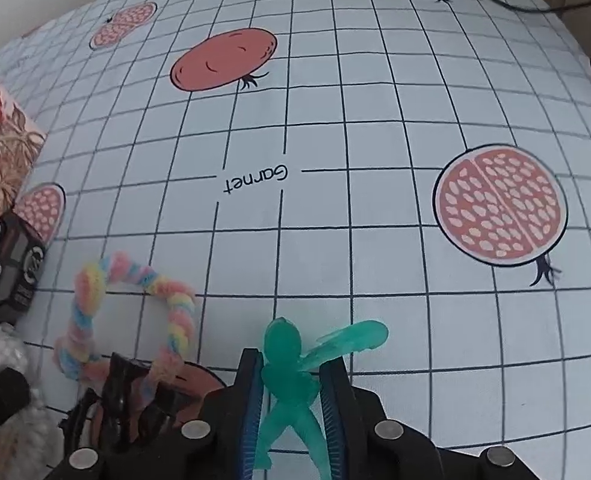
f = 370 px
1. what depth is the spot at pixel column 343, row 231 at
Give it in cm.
Somewhere near 15.1 centimeters.
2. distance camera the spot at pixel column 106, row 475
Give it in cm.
I'd estimate 5.9 centimeters.
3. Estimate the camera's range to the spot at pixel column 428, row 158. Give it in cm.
It's about 16.1 centimeters away.
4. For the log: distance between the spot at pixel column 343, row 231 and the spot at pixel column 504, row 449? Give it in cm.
Around 10.4 centimeters.
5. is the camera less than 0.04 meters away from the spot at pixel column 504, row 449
No.
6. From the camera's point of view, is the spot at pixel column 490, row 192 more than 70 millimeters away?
Yes.
